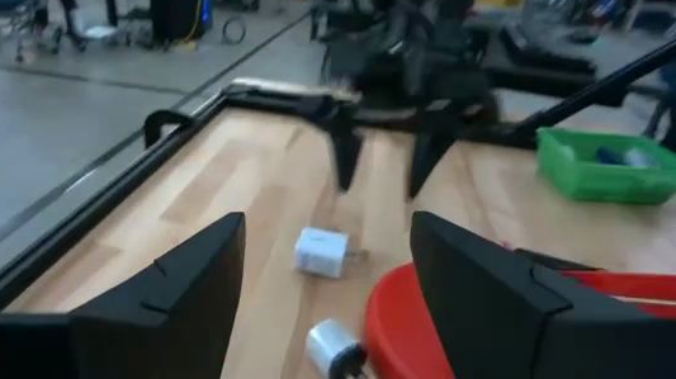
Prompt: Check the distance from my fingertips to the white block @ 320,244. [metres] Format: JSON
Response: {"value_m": 0.273}

